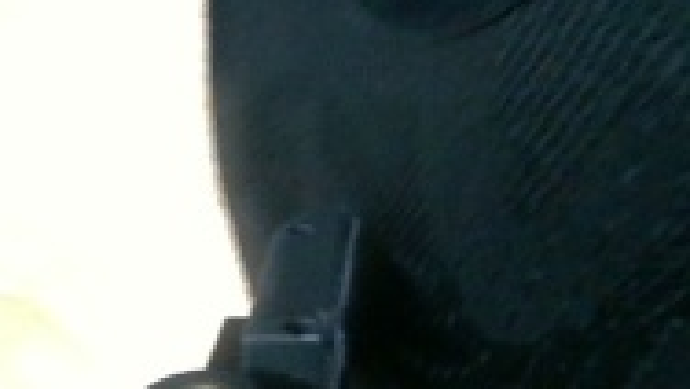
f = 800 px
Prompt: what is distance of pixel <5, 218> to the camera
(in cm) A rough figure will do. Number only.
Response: 23

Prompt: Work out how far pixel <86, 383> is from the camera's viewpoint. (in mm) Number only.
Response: 180

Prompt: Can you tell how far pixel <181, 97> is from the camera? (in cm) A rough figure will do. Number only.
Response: 22

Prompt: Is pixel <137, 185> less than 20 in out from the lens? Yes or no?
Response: yes

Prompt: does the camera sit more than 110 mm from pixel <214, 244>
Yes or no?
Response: yes

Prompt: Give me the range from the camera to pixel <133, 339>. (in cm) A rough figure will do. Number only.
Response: 18

